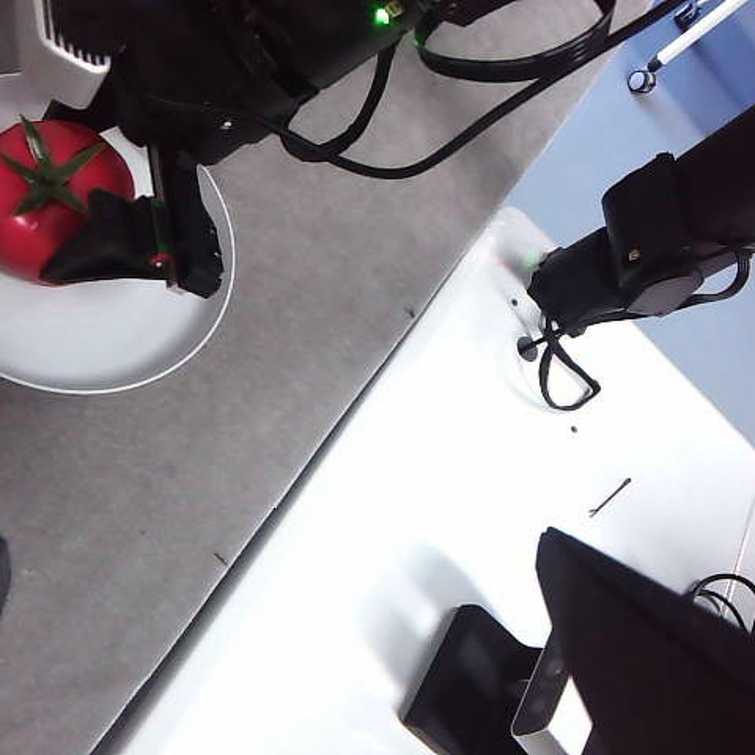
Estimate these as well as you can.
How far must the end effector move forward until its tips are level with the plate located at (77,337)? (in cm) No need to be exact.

26 centimeters.

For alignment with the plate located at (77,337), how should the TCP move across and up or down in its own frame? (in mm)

To line the gripper up with the plate located at (77,337) in its own frame, it should move 108 millimeters left and 43 millimeters down.

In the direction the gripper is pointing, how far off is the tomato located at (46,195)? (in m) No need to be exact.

0.25 meters or so.

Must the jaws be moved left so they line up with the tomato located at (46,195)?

yes

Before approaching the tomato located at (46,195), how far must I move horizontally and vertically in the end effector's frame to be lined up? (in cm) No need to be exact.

Move the gripper 11 centimeters left and 3 centimeters up.

